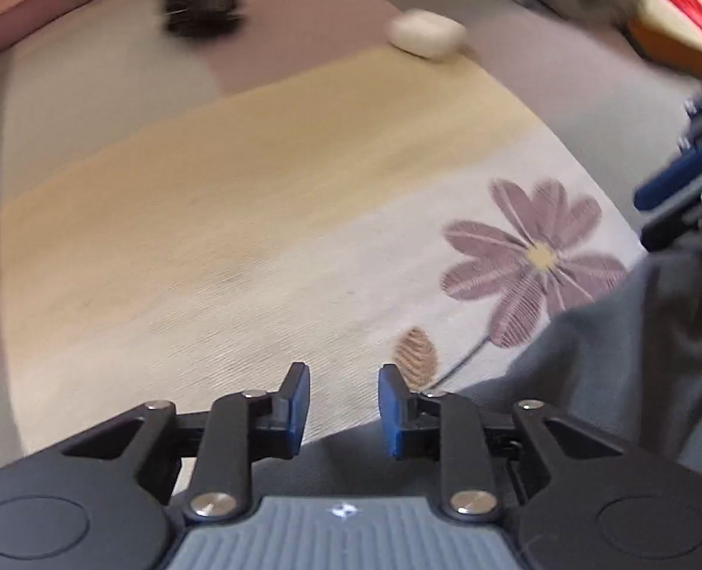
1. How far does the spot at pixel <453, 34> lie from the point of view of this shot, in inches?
roughly 11.1 in
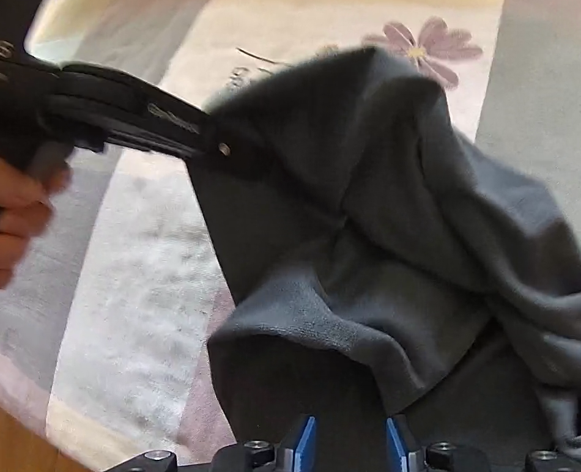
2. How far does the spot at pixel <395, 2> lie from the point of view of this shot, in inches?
roughly 17.1 in
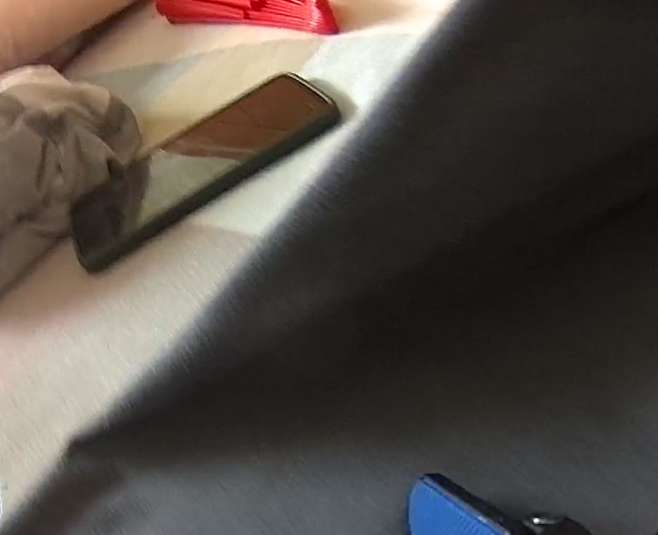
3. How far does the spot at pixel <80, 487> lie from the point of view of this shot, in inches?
roughly 8.2 in
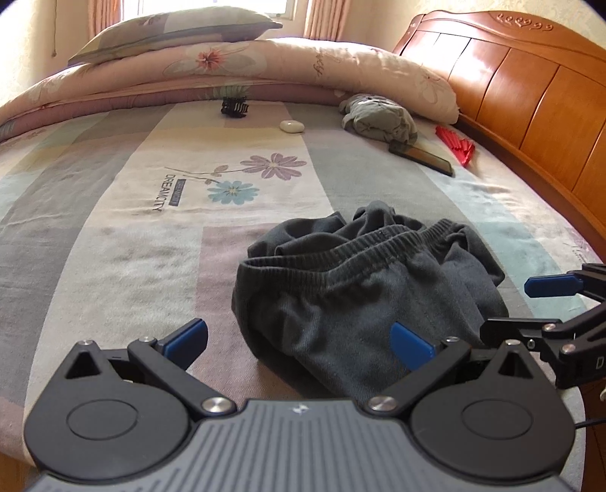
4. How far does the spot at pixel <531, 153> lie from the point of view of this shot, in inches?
roughly 25.8 in
